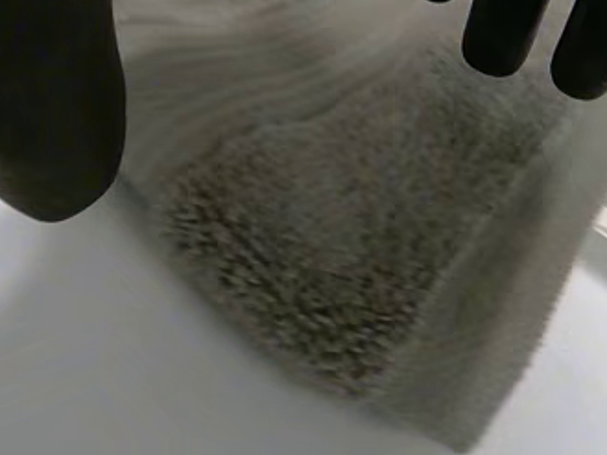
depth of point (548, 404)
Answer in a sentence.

Point (548, 404) sits 0.166 metres from the camera.

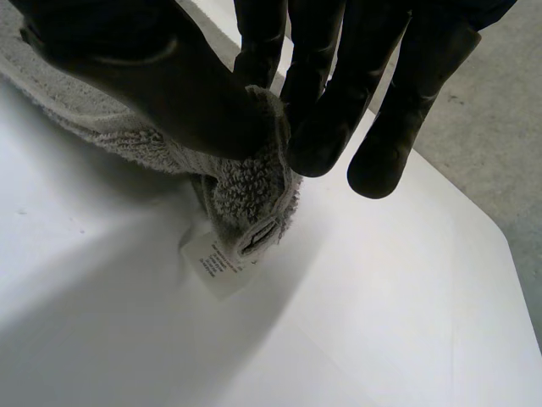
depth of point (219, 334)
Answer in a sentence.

Point (219, 334) sits 0.159 metres from the camera.

